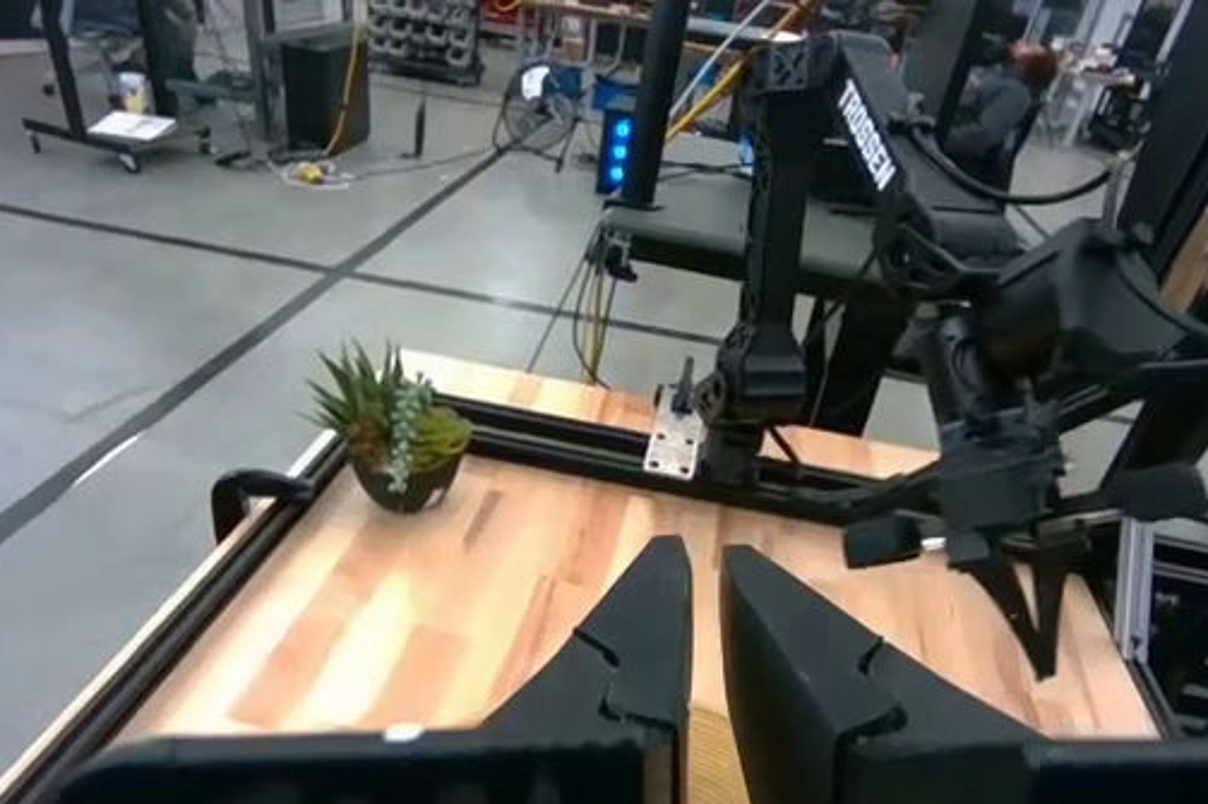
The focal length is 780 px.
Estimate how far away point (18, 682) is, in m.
1.433
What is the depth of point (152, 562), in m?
1.720
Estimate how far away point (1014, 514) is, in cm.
39.8
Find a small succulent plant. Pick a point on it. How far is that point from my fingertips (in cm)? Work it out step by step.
Where the fingertips would meet: at (715, 575), depth ~ 11.0 cm
Small succulent plant: at (404, 433), depth ~ 65.8 cm
Forward = object depth - fingertip depth = 65.8 - 11.0 = 54.8 cm
Right of the fingertips ~ -21.2 cm
Down from the fingertips ~ -2.4 cm
Straight-line distance = sqrt(forward**2 + right**2 + down**2) = sqrt(54.8**2 + (-21.2)**2 + (-2.4)**2) = 58.8 cm
